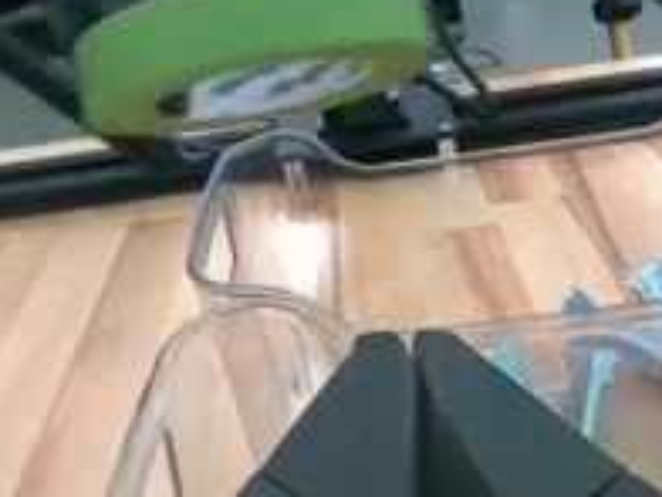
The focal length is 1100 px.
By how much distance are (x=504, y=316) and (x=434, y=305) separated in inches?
1.61

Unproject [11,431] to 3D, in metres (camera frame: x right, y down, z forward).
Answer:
(-0.145, 0.082, 0.500)

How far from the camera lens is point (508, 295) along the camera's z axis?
550 millimetres

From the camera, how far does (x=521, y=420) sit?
0.278 feet

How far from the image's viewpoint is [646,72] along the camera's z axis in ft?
2.681

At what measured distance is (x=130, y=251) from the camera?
2.237 feet

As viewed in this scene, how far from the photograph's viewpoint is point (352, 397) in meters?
0.089

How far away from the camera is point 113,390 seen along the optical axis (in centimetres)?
51.9

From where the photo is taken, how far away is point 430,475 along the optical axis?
0.283 ft

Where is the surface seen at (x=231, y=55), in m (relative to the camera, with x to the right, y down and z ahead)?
(-0.030, -0.057, 0.324)

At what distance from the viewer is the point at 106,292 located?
24.64 inches

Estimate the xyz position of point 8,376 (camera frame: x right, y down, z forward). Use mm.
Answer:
(-161, 64, 550)

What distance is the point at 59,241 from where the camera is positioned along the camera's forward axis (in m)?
0.713

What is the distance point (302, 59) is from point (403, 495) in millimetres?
268
